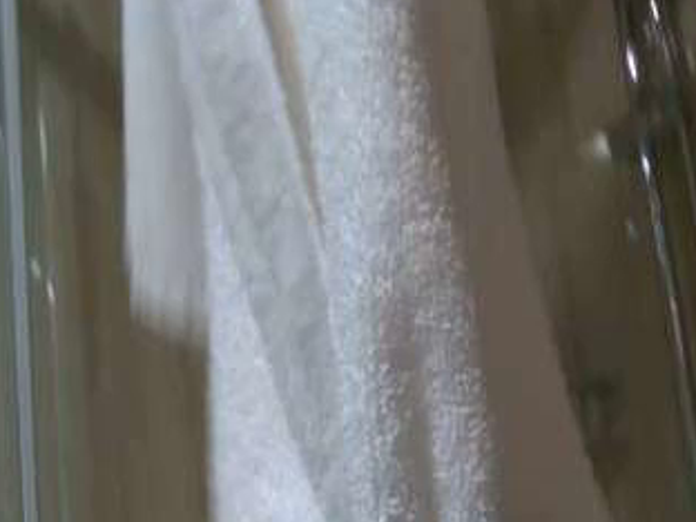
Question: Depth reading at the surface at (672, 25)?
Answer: 841 mm

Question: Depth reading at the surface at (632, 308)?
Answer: 900 mm

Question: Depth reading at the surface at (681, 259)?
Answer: 842 mm

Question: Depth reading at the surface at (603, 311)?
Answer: 932 mm

